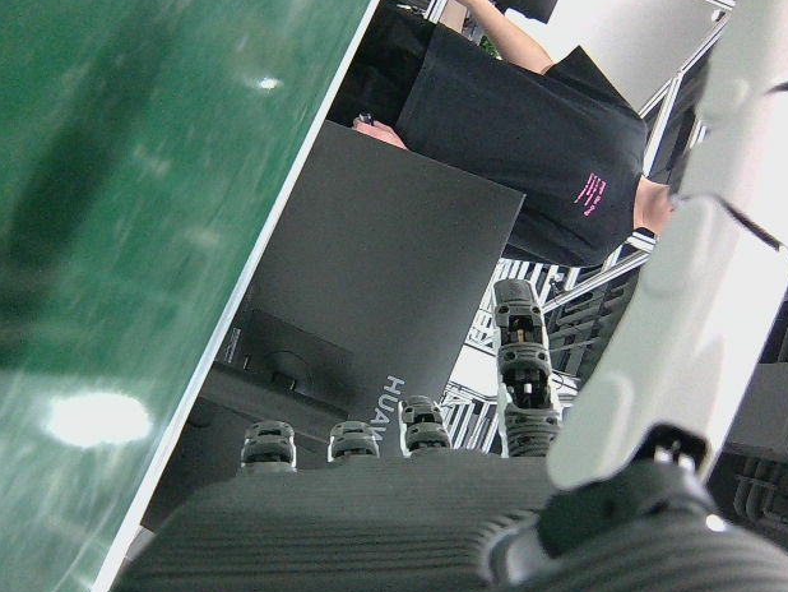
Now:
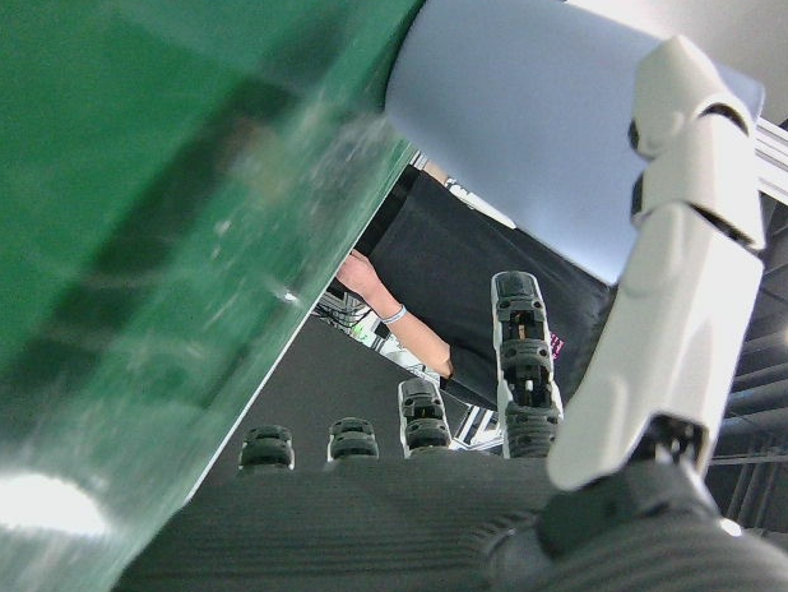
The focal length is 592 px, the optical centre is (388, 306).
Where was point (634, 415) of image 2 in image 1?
moved
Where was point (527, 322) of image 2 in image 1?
moved
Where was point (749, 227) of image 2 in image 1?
moved
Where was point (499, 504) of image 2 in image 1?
on the gripper
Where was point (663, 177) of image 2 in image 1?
moved
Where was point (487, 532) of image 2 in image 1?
moved
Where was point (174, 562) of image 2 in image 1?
on the gripper
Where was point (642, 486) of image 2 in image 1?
on the gripper
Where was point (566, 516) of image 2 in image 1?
on the gripper
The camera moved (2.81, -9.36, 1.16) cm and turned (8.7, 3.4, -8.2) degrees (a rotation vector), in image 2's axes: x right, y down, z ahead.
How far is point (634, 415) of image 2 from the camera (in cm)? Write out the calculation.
Same point in image 1: it moved, so can't triangulate
Depth by eye: about 6.7 cm
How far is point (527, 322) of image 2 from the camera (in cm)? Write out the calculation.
Same point in image 1: it moved, so can't triangulate
Depth by eye: about 18.9 cm
